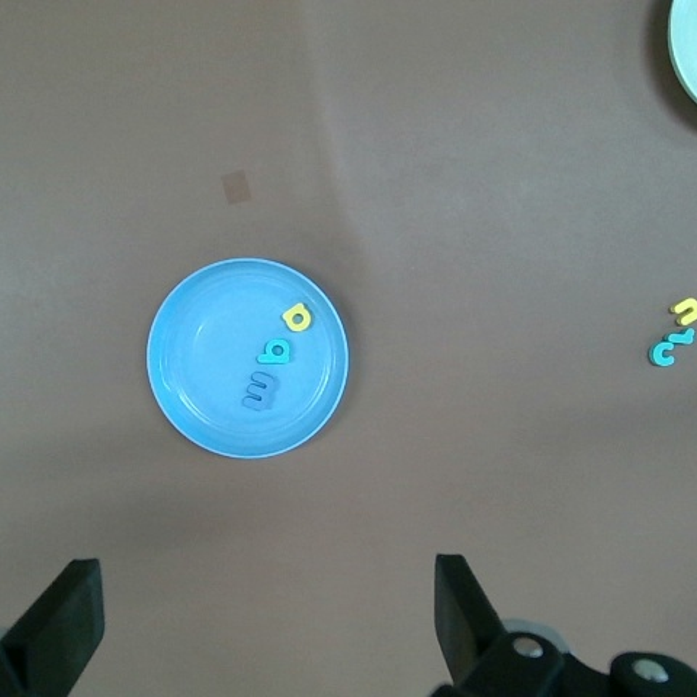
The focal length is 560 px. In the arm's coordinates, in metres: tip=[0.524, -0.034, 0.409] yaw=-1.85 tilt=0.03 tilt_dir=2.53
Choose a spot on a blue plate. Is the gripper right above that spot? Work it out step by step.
Blue plate: at (249, 381)
Going straight down, the gripper lands at: (300, 369)
Error right in the image ≈ -0.053 m
Error up in the image ≈ -0.011 m
Image right, in the arm's axes = (cos(yaw), sin(yaw)) = (cos(-1.85), sin(-1.85)) = (-0.276, -0.961)
Image up, in the arm's axes = (-sin(yaw), cos(yaw)) = (0.961, -0.276)
Move = error right × image right + error up × image up = -0.053 × (-0.276, -0.961) + (-0.011) × (0.961, -0.276) = (0.004, 0.054) m
Goal = tip + move = (0.524, -0.034) + (0.004, 0.054) = (0.528, 0.020) m
Distance to move = √(0.004² + 0.054²) = 0.054 m
Lined up (within 0.02 m)? 0.054 ≥ 0.02, so no
